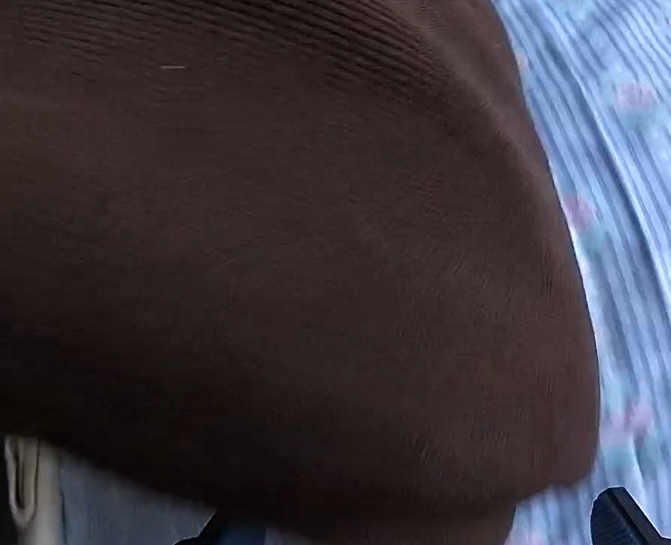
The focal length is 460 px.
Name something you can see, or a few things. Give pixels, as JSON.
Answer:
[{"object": "pants", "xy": [180, 181]}]

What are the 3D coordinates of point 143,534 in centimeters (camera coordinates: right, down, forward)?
(-13.6, 16.2, 24.9)

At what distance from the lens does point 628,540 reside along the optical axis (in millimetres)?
70

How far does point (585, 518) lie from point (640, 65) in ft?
0.712

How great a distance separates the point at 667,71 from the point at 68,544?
541mm

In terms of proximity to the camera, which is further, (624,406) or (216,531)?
(624,406)

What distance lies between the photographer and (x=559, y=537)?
0.142 metres

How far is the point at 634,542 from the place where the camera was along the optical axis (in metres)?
0.067

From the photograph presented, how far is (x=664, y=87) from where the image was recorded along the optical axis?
0.554 ft

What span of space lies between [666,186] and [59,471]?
1.533 feet

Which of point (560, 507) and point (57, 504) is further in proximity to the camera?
point (57, 504)

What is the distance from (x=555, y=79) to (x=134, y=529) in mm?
368

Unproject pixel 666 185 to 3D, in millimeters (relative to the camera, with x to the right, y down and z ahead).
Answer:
(139, -45, 160)

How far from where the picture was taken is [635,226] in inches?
6.43

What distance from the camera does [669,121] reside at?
16.5cm

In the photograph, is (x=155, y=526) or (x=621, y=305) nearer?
(x=621, y=305)

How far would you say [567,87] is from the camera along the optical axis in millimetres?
193

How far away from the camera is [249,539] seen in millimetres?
99
